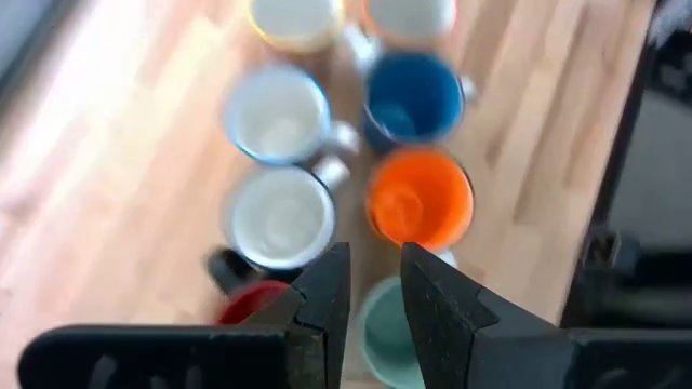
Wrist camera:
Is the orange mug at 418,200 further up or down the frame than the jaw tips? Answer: up
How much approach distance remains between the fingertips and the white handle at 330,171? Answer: 18.1 cm
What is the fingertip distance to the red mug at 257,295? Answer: 18.2 cm
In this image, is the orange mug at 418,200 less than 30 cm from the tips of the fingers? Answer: yep
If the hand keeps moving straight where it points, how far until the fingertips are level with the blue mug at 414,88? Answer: 23.5 cm
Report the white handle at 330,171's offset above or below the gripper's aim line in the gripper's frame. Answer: 2.3 cm down
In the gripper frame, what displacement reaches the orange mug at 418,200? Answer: 4.7 cm right / 4.4 cm down / 17.0 cm forward
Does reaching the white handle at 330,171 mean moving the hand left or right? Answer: left
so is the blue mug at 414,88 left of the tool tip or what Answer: nope
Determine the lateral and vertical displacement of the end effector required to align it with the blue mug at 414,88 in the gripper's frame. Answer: 4.9 cm right / 4.0 cm up
